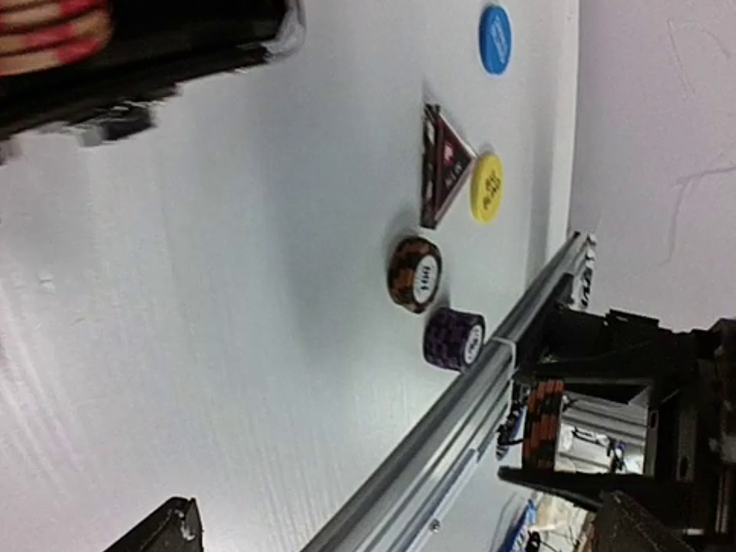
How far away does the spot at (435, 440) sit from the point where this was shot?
0.362 m
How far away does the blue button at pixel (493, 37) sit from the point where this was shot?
0.318 m
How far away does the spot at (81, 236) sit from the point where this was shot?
0.130 m
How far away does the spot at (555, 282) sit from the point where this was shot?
0.584 m
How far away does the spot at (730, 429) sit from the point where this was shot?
0.116 m
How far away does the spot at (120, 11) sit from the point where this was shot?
0.088 m
